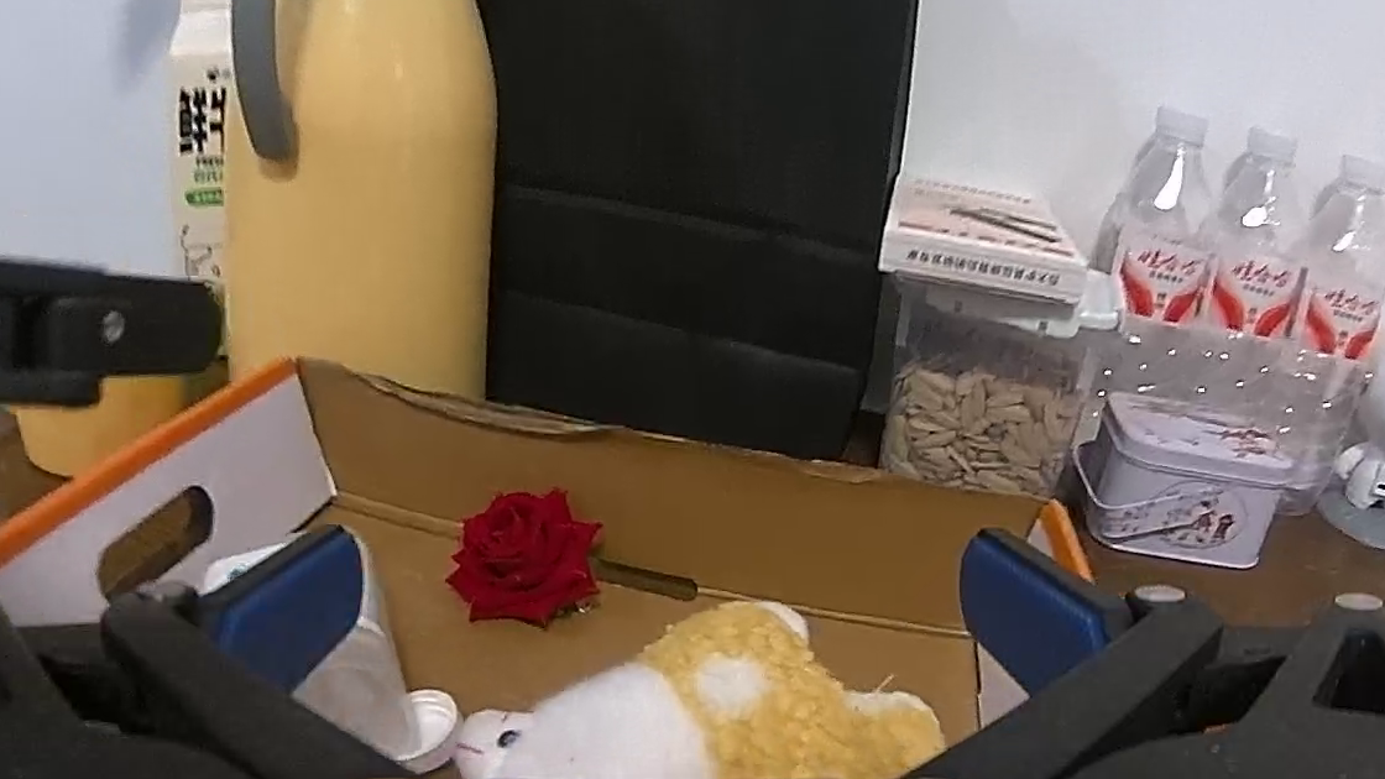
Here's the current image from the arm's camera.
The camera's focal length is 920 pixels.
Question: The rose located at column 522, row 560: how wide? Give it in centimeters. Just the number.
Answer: 5.1

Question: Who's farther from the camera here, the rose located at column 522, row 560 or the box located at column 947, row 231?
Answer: box

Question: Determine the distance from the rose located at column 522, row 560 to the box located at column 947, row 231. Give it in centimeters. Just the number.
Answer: 23.8

